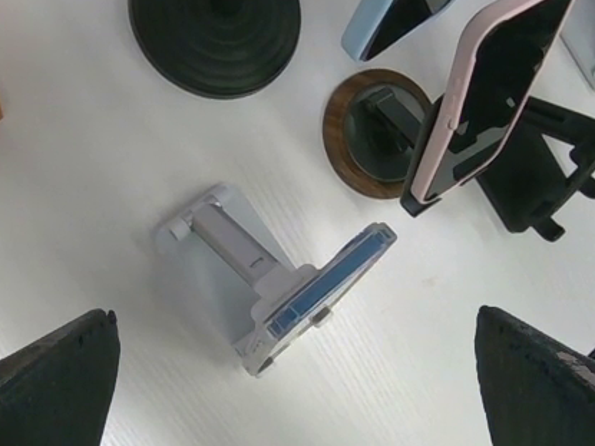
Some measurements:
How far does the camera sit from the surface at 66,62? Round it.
15 in
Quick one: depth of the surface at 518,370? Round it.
5 in
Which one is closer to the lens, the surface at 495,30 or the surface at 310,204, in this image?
the surface at 495,30
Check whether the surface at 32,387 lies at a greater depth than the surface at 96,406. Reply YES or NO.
NO
